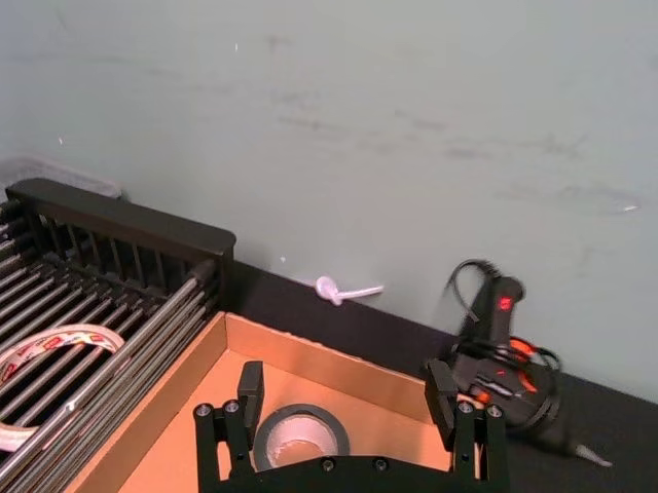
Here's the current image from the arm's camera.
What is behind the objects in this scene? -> There is a plain, pale grey wall with some scuff marks behind them.
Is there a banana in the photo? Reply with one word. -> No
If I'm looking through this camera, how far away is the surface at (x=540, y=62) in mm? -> 251
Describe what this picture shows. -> A black gripper reaches over an open cardboard box holding a roll of tape, with another roll on a metal rack to the left and a black corded tool on the right.
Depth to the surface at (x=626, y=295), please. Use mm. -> 306
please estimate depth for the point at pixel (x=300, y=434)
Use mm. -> 270
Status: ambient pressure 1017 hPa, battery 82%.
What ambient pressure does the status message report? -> The reported ambient pressure is 1017 hPa.
